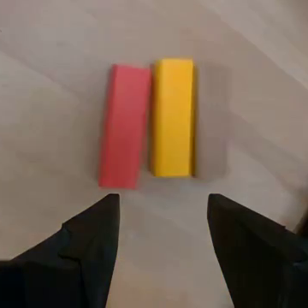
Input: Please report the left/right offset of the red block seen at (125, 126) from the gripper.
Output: 2.0 cm to the left
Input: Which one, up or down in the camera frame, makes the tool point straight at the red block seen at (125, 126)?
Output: up
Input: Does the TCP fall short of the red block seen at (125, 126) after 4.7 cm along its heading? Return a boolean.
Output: true
